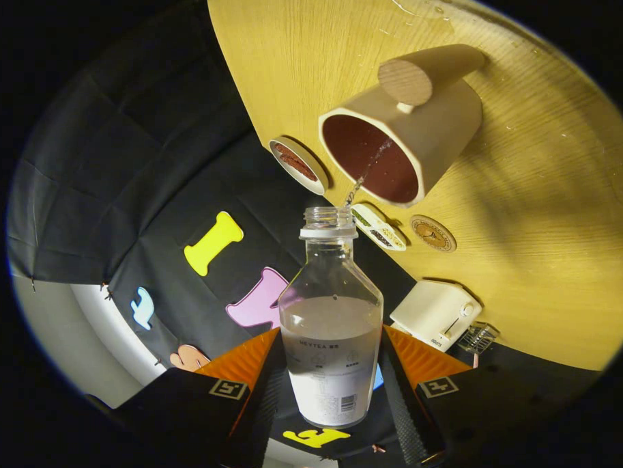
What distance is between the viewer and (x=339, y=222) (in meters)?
0.12

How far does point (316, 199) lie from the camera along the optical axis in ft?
2.70

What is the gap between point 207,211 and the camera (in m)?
0.90

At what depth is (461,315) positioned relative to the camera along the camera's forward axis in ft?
1.15

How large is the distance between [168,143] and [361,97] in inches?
38.77

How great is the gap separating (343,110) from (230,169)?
95.6cm

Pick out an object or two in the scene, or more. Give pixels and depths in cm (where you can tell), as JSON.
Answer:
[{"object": "small flat packet", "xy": [378, 227], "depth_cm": 53.2}, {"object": "small round patterned disc", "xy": [432, 233], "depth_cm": 34.6}, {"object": "shallow dish", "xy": [298, 164]}, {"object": "white toaster", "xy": [436, 313], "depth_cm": 37.8}, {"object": "cup", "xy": [418, 130], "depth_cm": 8.2}, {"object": "bottle", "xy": [330, 325], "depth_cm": 10.0}]

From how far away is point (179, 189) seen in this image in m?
0.97

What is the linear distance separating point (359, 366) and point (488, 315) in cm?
52.5

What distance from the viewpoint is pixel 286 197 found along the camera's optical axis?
2.771 ft

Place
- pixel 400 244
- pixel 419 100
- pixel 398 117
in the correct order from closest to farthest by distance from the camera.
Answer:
pixel 419 100 < pixel 398 117 < pixel 400 244

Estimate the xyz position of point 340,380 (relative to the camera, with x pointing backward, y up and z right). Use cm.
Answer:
(-9.8, -9.4, 1.4)

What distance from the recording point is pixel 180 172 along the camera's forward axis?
2.939ft

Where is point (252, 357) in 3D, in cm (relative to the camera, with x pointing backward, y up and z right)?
(-10.0, -7.5, -3.4)

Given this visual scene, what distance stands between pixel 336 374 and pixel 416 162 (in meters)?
0.13

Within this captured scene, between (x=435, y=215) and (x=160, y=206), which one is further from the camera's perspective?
(x=160, y=206)

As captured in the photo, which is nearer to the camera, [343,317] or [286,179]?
[343,317]

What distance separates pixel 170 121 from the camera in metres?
0.66
